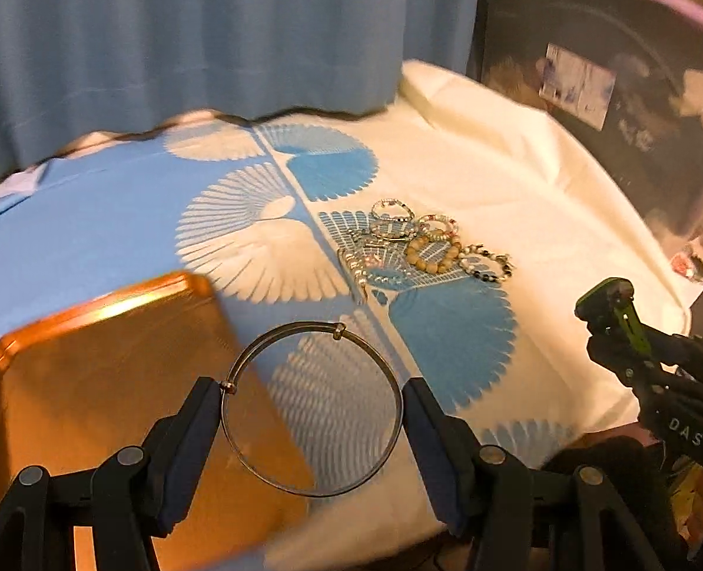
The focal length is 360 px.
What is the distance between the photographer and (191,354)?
0.911ft

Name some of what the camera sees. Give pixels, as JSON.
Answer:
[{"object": "metal bangle", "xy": [310, 410]}]

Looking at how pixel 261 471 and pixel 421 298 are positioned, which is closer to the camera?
pixel 261 471

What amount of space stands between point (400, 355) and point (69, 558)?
0.921 ft

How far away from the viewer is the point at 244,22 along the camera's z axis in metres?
0.45

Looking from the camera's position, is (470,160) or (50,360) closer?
(50,360)

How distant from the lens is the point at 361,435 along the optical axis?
0.25 meters

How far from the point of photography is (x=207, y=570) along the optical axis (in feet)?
0.54

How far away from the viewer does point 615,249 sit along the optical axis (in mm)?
469

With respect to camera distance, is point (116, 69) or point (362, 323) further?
point (116, 69)

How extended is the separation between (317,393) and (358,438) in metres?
0.05

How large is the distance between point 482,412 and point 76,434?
1.086 ft

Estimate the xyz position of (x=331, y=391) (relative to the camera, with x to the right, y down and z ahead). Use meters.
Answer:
(-0.014, 0.082, 0.273)

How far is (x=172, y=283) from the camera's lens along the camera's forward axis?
1.044 ft

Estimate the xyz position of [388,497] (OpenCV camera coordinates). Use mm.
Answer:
(29, 146, 219)

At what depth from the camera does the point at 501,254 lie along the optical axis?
1.380 ft

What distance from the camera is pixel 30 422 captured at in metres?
0.20

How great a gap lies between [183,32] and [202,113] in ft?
0.59
